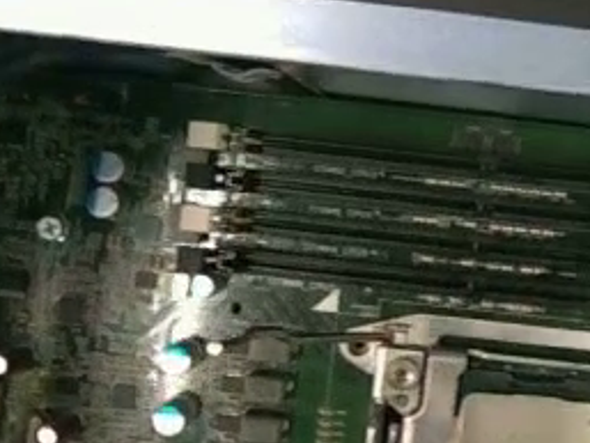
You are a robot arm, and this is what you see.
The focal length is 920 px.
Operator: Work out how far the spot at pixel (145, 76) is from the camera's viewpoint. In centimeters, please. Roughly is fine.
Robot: Seen from the camera, the spot at pixel (145, 76) lies at a depth of 24 centimeters.
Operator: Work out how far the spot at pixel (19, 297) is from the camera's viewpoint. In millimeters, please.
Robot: Relative to the camera, the spot at pixel (19, 297) sits at a depth of 252 millimeters.
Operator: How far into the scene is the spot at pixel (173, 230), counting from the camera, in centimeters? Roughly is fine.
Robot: The spot at pixel (173, 230) lies at roughly 24 centimeters from the camera.
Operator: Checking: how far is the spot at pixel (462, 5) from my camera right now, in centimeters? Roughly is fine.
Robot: The spot at pixel (462, 5) has a depth from the camera of 9 centimeters.
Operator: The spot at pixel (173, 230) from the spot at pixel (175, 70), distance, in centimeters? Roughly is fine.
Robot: The spot at pixel (173, 230) and the spot at pixel (175, 70) sit about 4 centimeters from each other.
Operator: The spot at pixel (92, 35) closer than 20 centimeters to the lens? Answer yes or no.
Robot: yes
